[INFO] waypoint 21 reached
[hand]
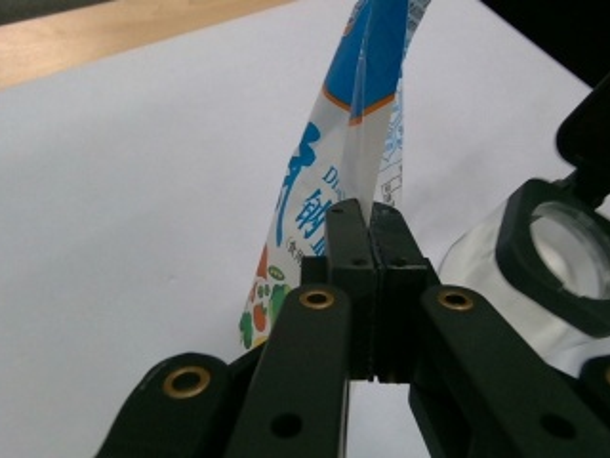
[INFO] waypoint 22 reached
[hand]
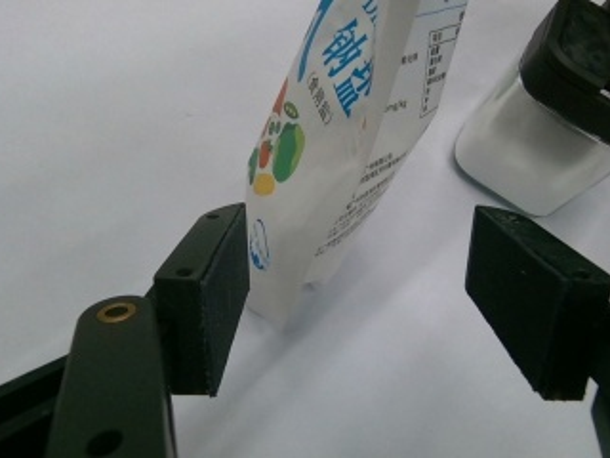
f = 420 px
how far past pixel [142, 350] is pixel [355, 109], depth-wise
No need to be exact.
5 cm
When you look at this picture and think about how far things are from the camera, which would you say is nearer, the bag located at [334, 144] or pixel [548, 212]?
The bag located at [334, 144]
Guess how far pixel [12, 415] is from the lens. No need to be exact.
6 cm
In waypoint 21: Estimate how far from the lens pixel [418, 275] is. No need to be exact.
8 cm
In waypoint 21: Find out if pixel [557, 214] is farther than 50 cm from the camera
Nope
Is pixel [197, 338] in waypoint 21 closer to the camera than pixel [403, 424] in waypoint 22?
Nope
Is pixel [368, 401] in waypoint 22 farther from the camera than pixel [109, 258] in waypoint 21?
Nope
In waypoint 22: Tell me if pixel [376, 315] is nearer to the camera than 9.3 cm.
Nope
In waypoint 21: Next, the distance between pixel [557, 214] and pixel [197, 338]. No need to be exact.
21 cm
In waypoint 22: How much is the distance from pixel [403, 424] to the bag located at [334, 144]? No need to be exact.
12 cm
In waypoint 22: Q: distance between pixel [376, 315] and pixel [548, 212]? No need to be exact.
13 cm
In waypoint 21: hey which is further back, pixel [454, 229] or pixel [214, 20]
Pixel [214, 20]
